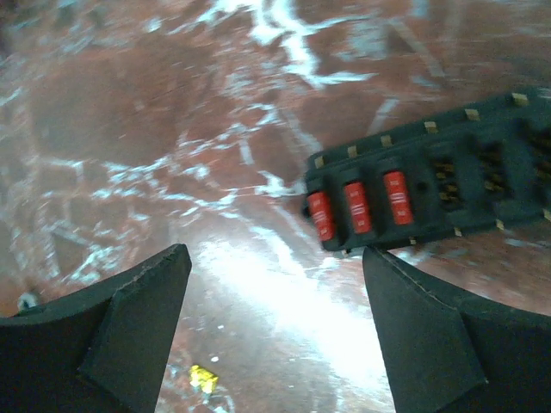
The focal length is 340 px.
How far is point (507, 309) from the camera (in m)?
0.076
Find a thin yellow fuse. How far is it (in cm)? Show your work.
Pixel: (201, 379)
Edges: (189, 372), (216, 386)
Size in pixels = √((216 − 189)² + (386 − 372)²) = 30 px
True size ≈ 2.1 cm
Distance from the camera = focal length × true size / size in pixels = 340 × 2.1 / 30 = 23.8 cm
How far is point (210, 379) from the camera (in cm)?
21.8
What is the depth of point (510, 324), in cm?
5.6
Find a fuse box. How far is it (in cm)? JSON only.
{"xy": [463, 171], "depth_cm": 12.1}
